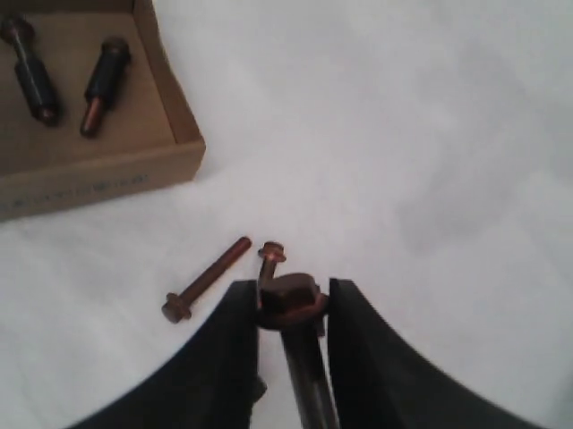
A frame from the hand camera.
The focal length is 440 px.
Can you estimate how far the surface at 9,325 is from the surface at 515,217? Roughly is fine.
About 17 inches apart.

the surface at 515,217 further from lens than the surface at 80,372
yes

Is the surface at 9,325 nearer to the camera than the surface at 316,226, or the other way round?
The surface at 9,325 is nearer.

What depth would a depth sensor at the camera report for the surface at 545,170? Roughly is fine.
That's 19 inches.

